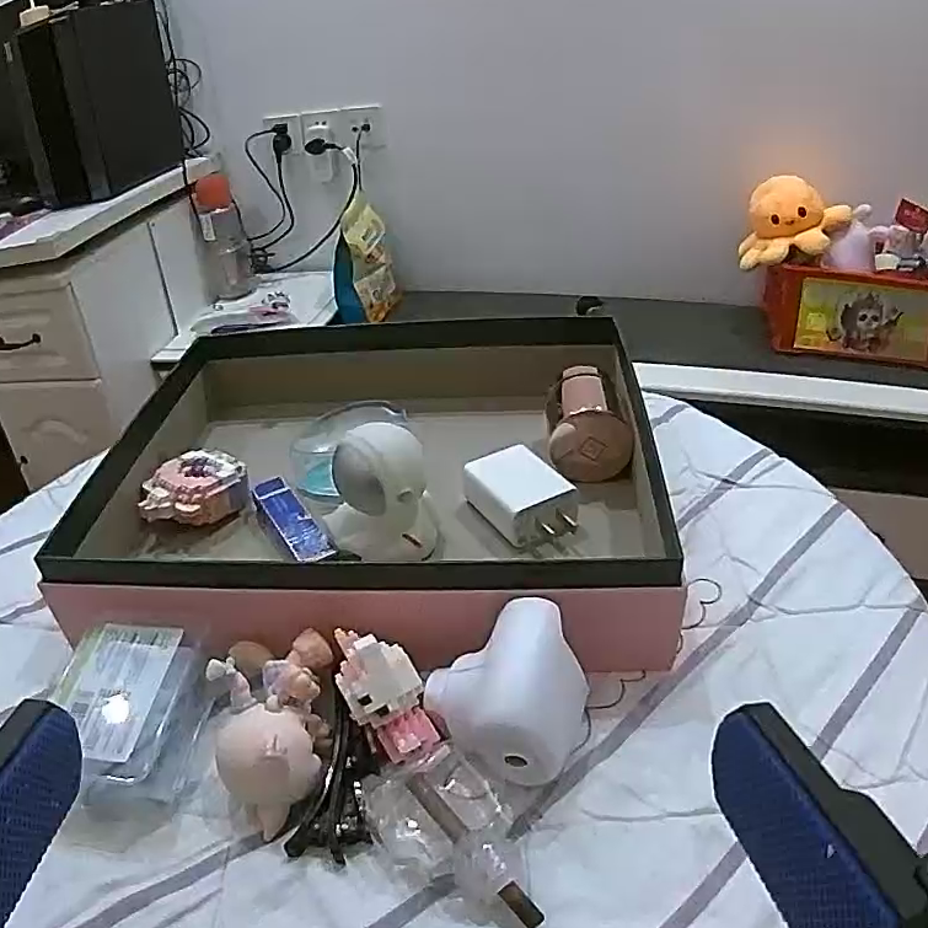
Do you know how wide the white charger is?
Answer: 59 millimeters or so.
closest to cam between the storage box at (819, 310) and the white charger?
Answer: It looks like the white charger is nearer.
